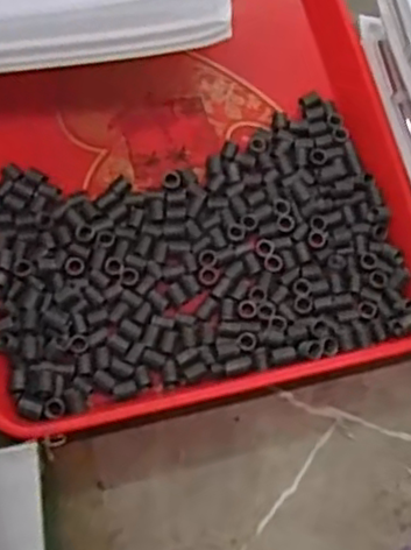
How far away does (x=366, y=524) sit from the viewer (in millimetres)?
461

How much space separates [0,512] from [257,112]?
13.03 inches

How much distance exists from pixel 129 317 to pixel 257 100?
0.642ft

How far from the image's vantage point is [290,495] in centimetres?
47.4

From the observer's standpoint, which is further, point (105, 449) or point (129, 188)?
point (129, 188)

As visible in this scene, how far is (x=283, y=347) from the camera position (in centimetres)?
50.3

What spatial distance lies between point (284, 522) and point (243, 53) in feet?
1.15

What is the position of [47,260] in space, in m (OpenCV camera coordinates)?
(-0.104, -0.009, 0.531)

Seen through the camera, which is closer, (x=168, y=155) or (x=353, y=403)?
(x=353, y=403)

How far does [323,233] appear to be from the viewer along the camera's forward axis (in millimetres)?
542

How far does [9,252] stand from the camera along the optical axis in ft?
1.75

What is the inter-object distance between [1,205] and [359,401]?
0.27 m

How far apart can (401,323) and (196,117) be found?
0.21 metres

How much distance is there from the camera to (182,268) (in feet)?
1.75

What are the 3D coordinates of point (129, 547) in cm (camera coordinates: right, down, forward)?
(-4.4, 15.9, 45.9)

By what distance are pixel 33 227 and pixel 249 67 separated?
20.5cm

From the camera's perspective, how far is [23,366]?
501 millimetres

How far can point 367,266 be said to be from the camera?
21.02 inches

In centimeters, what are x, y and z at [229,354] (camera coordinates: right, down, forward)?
(1.6, 5.1, 50.7)

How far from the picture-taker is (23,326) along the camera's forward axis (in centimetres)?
50.7
